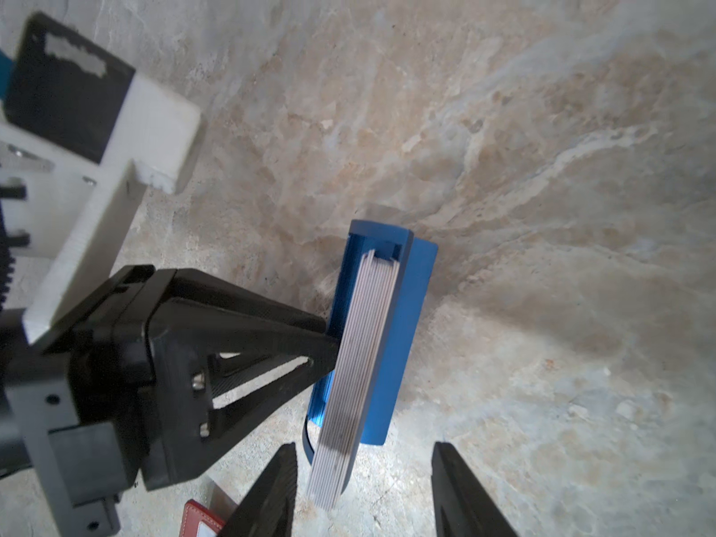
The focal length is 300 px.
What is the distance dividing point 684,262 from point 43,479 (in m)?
0.232

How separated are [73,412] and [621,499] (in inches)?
7.97

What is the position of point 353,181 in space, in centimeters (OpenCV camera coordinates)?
(-0.3, -4.5, 17.6)

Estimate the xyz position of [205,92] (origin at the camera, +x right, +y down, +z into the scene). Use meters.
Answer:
(-0.112, -0.120, 0.233)

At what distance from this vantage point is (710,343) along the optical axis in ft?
0.354

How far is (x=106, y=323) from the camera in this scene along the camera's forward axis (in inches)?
4.07

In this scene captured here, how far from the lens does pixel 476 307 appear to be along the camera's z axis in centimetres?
14.4

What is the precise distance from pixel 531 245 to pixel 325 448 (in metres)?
0.118

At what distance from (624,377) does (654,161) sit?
3.18 inches

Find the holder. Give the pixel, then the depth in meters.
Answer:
(195, 516), 0.211 meters

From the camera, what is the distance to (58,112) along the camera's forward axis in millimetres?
108

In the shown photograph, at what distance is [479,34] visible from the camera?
15.0 centimetres

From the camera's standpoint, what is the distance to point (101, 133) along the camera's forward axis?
0.110 meters

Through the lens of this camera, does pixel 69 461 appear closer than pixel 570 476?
Yes

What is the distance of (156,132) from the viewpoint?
10.8 centimetres

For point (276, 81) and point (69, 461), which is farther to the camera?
point (276, 81)

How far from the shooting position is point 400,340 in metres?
0.145

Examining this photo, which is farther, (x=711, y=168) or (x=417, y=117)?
(x=417, y=117)
